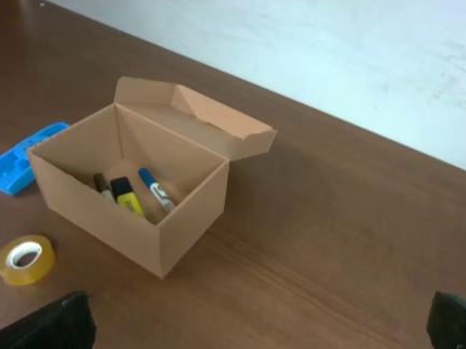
Q1. If the camera wanted to lean toward the yellow tape roll, which way would it lean, right or left?
A1. left

Q2. Swiping the yellow tape roll toward the gripper: right or left, from the camera's view?
A2. right

